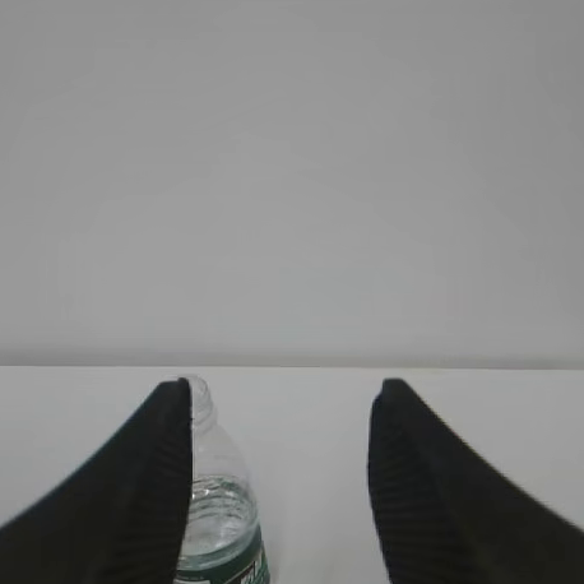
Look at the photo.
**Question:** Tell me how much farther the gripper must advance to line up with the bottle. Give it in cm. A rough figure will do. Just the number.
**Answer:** 14

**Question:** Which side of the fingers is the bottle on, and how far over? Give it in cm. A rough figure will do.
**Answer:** left by 3

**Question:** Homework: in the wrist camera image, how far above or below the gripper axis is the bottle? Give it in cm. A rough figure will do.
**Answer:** down by 21

